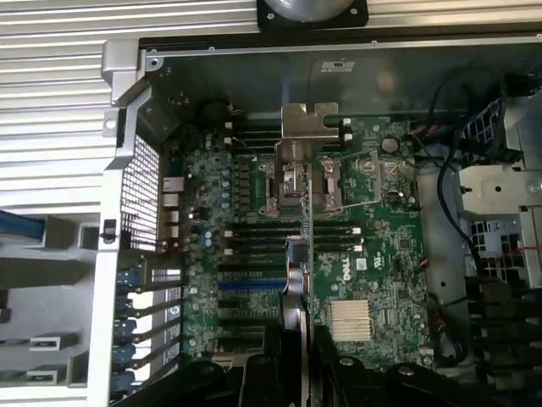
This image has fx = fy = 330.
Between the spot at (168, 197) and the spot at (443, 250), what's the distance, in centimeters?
Around 33.2 cm.
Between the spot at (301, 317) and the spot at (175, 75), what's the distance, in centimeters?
Around 27.4 cm.
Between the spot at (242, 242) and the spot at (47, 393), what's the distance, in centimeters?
Around 29.3 cm.
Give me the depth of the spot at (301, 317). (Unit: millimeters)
Looks like 130 mm.
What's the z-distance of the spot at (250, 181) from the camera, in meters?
Estimated at 0.418 m.
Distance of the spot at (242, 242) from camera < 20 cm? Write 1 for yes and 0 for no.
0
